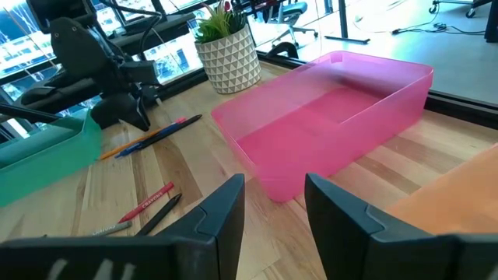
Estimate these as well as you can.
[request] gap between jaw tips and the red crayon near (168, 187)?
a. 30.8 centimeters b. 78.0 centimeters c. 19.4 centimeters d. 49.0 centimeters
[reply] a
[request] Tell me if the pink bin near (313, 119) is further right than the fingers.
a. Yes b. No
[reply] a
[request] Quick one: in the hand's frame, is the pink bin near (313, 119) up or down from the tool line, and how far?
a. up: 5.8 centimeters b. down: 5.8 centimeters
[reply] b
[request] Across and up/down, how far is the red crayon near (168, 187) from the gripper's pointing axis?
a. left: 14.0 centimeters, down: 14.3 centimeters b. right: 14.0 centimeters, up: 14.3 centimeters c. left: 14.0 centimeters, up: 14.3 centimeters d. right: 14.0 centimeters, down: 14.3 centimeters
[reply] a
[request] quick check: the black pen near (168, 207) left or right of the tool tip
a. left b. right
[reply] a
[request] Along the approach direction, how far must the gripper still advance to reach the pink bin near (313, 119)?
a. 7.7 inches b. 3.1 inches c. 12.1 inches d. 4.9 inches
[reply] c
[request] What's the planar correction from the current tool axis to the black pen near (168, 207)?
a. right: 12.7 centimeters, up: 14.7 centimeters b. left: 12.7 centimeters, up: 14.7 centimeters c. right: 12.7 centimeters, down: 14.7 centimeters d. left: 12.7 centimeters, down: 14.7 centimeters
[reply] d
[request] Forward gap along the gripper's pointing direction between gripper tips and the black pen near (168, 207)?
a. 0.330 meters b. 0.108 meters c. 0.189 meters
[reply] c
